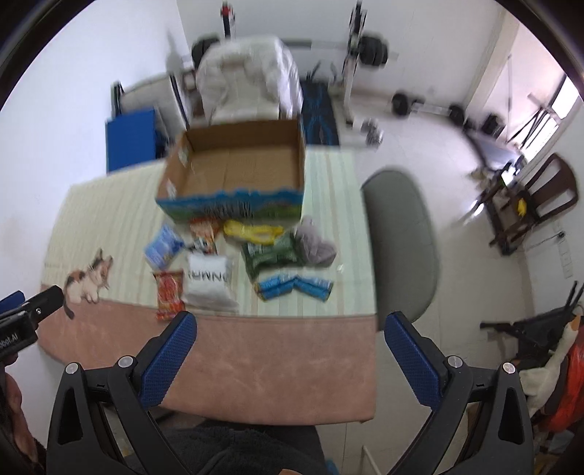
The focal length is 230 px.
Q1. I'd like to know the distance between the green bag located at (272,254) and the yellow bag located at (252,230). Use mm. Use a full sentence.
A1. Taking depth into account, the green bag located at (272,254) and the yellow bag located at (252,230) are 78 mm apart.

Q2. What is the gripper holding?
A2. nothing

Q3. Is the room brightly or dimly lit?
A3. brightly lit

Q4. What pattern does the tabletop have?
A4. wood grain

